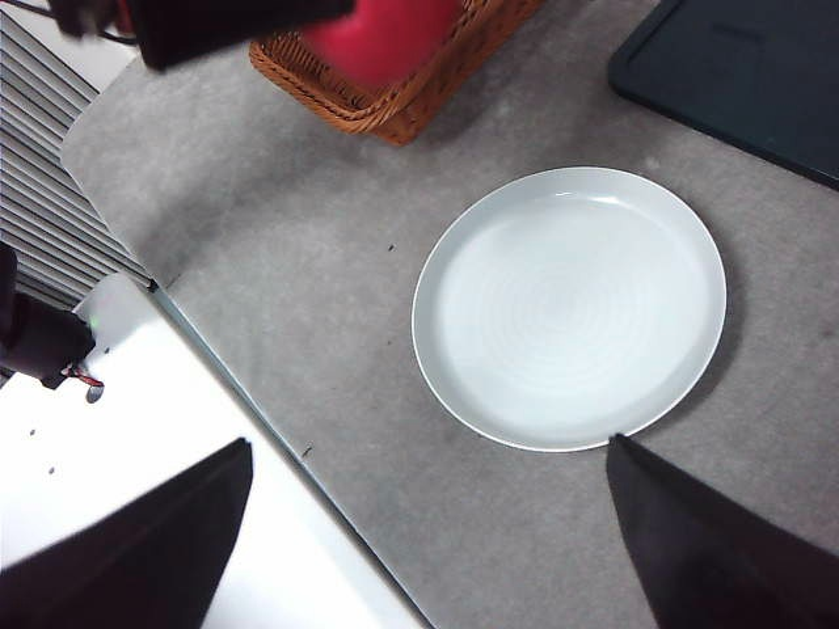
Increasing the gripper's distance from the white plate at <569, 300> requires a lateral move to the left.
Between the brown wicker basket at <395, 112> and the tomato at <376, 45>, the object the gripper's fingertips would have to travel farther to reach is the brown wicker basket.
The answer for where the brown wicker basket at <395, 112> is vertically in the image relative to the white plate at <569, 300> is up.
